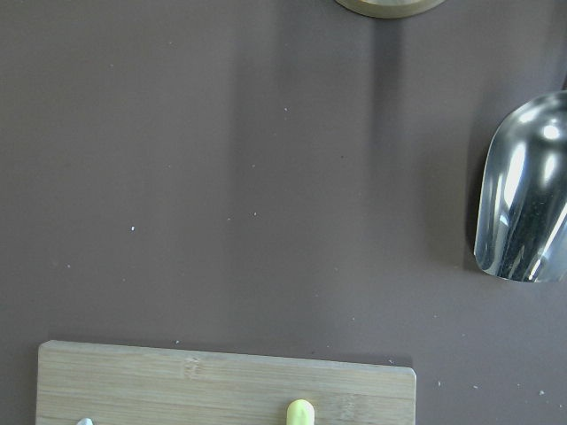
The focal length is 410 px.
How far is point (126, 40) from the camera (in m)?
0.38
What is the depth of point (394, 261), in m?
0.35
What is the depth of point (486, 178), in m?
0.31
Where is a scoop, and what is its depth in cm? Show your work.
Pixel: (520, 243)
Edges: (520, 107), (520, 281)
Size in the image = 281 − 107 = 174 px
True size ≈ 13.3 cm
Distance = focal length × true size ÷ size in the image = 410 × 13.3 ÷ 174 = 31.3 cm
